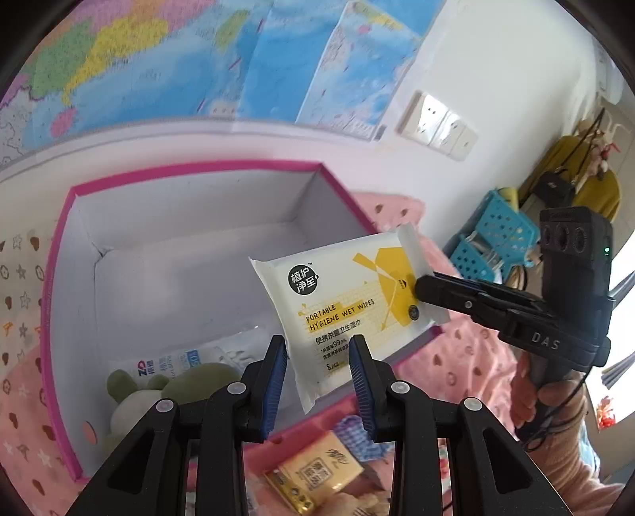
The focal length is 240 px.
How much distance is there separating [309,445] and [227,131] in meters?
0.30

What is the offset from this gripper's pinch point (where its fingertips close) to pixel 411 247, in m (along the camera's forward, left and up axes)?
(0.017, -0.060, 0.055)

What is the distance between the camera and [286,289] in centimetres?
12.0

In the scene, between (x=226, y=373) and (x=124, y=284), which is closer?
(x=226, y=373)

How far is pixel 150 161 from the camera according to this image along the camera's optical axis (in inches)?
7.09

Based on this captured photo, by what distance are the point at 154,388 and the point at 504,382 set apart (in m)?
0.46

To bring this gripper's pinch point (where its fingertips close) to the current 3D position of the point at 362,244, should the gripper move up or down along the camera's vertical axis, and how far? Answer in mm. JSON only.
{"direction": "up", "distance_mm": 55}

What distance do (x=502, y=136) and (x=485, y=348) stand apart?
509 mm

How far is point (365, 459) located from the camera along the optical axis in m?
0.17

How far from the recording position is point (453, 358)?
286 millimetres

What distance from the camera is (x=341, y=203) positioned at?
0.23 meters

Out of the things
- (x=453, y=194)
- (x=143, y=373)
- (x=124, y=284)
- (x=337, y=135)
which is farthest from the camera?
(x=453, y=194)

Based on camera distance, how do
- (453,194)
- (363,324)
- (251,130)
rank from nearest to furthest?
1. (363,324)
2. (251,130)
3. (453,194)

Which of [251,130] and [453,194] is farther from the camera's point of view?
[453,194]

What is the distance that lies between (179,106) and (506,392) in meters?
0.57

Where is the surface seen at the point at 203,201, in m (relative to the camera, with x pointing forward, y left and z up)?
(0.215, 0.115, 0.076)

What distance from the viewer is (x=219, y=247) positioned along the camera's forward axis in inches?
10.31

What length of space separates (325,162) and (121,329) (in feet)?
0.98

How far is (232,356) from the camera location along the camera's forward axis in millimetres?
195

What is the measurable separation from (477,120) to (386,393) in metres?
0.52

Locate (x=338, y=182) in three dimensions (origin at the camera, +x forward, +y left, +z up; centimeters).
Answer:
(23.4, -2.1, 9.6)

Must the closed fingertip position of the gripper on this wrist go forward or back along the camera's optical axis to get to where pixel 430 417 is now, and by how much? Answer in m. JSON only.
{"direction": "back", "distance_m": 0.073}

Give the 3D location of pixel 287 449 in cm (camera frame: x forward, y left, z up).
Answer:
(17.1, 2.7, -14.7)

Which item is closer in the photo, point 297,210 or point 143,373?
point 143,373

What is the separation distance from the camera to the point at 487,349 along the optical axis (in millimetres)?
317

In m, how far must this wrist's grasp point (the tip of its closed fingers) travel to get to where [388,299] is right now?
0.05

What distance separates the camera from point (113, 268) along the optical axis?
7.46 inches
